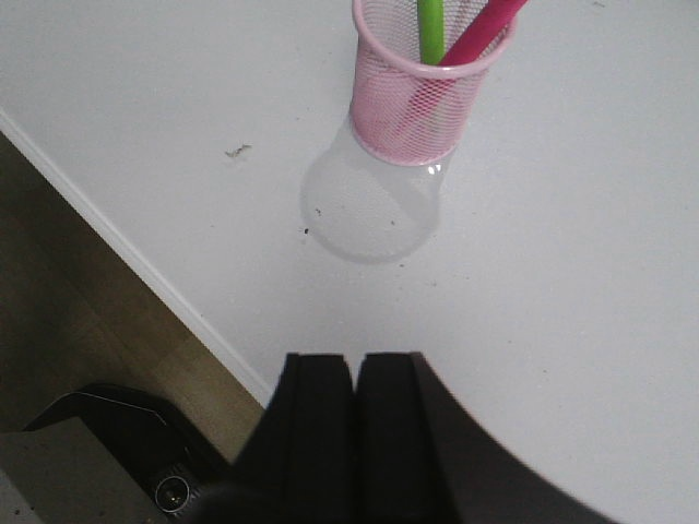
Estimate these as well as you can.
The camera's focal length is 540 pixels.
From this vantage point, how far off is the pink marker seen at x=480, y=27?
Roughly 29.3 cm

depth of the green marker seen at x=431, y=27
Roughly 31.8 cm

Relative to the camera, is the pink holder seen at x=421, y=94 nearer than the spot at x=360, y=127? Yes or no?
Yes

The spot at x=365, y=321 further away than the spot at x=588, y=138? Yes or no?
No

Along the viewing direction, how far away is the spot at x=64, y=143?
Roughly 36.3 cm

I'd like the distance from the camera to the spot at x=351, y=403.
Roughly 10.1 cm

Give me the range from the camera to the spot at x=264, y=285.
Roughly 33.3 cm

